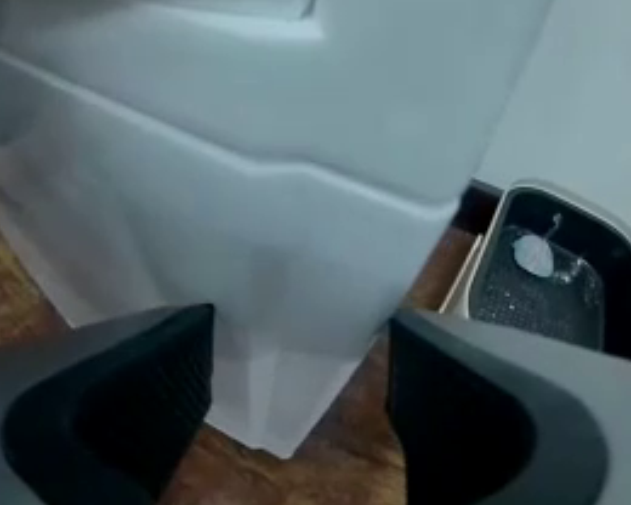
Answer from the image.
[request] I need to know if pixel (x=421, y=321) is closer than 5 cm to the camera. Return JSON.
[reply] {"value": false}
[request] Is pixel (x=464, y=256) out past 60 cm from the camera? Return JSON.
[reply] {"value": false}
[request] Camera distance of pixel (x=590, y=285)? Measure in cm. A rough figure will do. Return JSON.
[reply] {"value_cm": 35}
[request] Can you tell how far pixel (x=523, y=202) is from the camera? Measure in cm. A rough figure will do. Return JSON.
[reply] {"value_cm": 36}
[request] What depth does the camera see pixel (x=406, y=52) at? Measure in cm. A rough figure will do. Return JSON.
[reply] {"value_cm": 4}
